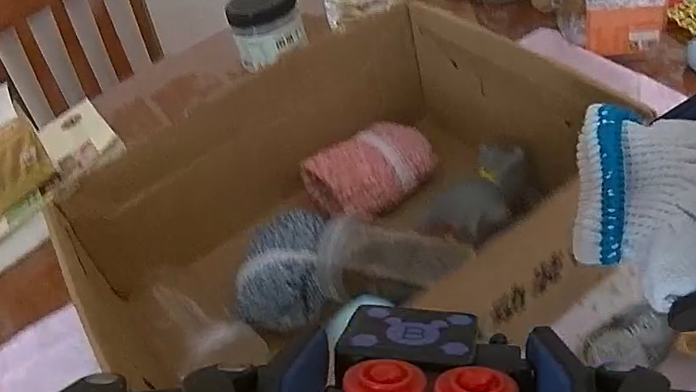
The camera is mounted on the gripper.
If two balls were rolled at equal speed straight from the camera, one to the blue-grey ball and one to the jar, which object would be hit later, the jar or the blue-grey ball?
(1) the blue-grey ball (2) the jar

2

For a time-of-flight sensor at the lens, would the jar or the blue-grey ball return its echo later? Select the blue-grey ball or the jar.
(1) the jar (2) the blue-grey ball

1

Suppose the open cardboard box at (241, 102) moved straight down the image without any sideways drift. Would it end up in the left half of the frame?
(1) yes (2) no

1

